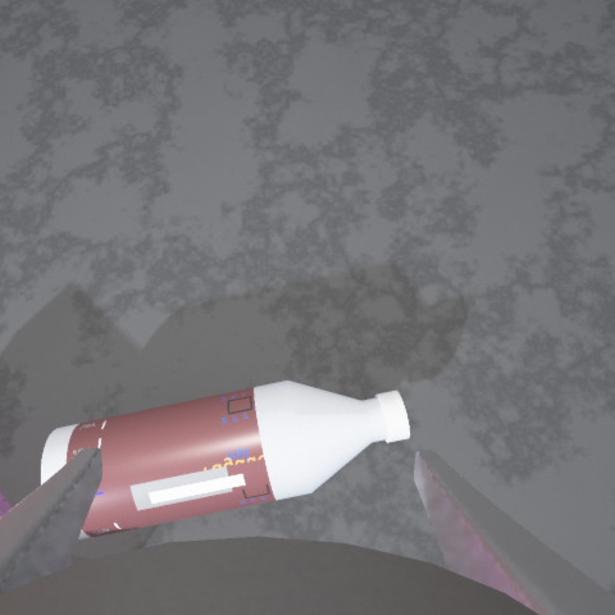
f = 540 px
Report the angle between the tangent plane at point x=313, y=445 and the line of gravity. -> 56°
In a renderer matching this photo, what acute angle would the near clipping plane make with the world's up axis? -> 68°
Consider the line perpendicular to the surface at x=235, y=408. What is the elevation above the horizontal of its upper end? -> 57°
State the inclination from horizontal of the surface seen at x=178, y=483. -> 30°
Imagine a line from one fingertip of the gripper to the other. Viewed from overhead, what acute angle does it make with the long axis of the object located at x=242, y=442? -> 11°
